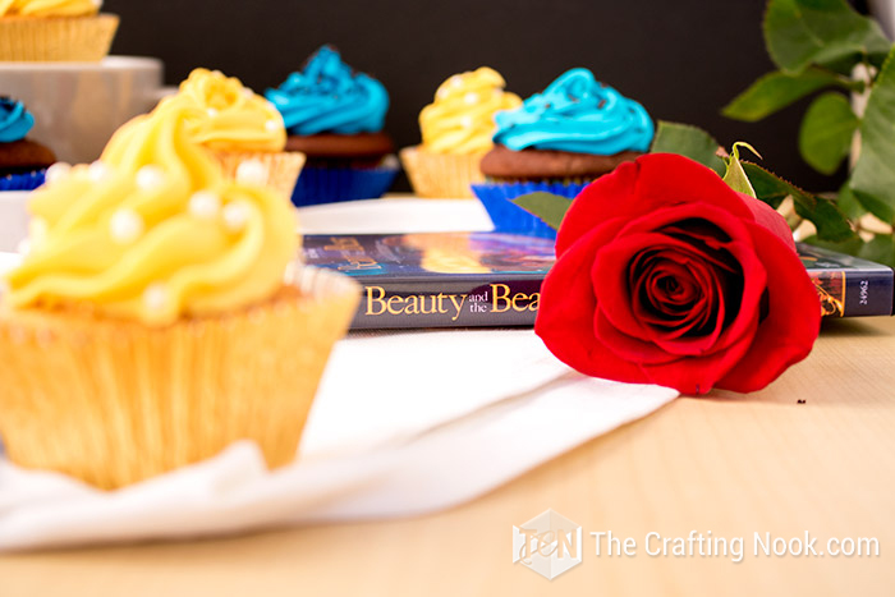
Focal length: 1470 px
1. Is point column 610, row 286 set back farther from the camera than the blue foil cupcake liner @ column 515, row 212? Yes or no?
no
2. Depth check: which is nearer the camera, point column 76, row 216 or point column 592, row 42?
point column 76, row 216
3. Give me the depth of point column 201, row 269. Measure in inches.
13.3 in
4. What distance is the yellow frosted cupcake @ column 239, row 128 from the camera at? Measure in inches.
22.4 in
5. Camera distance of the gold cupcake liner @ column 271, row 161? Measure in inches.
22.8 in
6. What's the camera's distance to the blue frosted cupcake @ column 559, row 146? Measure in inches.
22.3 in
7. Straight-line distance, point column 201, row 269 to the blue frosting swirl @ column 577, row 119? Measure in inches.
10.3 in
